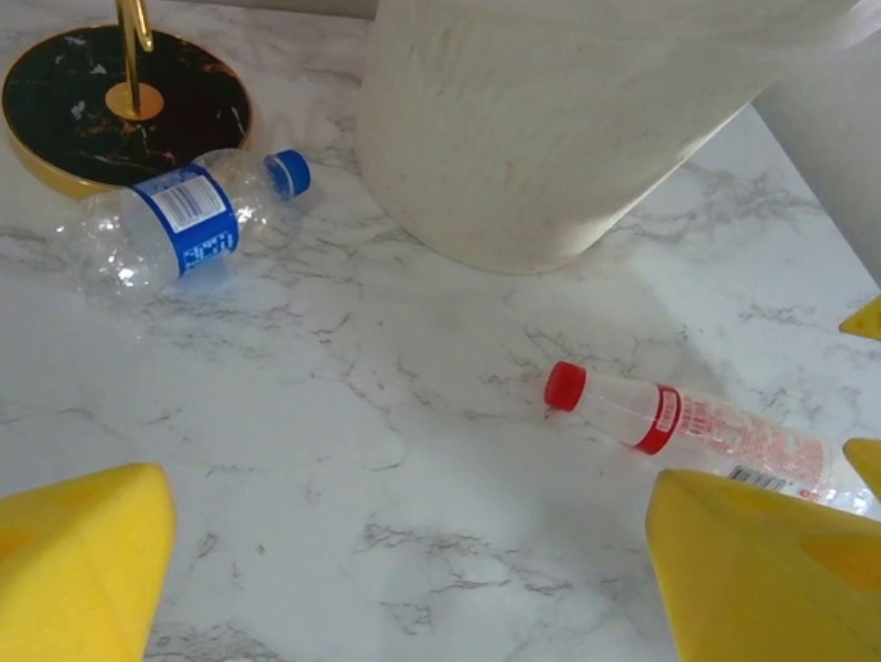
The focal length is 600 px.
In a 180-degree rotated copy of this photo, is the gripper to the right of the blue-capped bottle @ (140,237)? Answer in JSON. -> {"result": "no"}
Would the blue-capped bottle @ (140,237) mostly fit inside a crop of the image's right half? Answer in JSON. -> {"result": "no"}
